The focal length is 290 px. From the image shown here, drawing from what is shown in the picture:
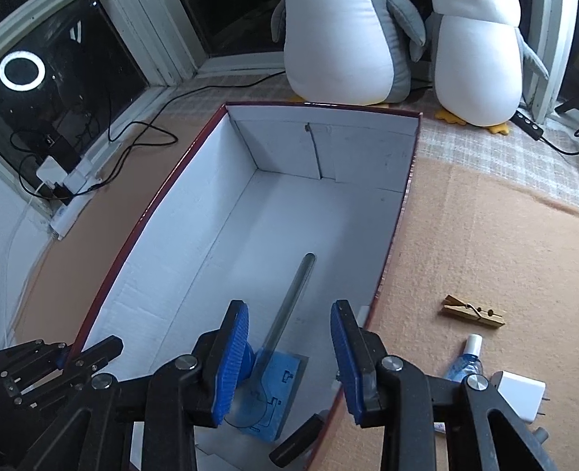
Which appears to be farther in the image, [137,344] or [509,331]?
[137,344]

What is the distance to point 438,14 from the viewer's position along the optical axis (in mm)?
226

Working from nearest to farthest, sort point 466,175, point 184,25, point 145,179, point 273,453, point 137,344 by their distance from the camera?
point 273,453 < point 137,344 < point 466,175 < point 145,179 < point 184,25

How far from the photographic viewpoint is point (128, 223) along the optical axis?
36.7cm

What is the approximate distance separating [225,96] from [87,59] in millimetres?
332

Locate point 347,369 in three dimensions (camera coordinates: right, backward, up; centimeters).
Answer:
(1.8, -8.1, -4.1)

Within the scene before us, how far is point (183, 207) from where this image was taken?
25.1cm

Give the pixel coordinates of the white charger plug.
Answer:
(519, 396)

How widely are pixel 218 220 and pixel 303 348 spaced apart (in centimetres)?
16.0

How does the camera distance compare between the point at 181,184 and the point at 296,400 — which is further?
the point at 181,184

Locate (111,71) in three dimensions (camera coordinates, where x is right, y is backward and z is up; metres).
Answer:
(-0.392, -0.469, 0.361)

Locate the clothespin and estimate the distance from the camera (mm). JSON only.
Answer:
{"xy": [473, 315], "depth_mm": 192}

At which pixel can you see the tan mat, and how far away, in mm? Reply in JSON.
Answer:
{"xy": [497, 246], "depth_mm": 223}

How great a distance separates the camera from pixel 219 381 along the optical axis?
0.237ft

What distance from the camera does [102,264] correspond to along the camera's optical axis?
0.340m

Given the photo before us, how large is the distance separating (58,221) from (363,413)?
21.58 inches

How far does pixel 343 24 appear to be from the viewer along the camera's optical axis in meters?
0.258

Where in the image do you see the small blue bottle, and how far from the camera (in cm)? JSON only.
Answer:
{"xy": [465, 365], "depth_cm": 17.4}

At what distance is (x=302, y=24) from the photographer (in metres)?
0.283

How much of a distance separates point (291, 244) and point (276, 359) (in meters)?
0.112

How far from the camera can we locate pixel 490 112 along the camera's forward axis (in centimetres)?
26.2
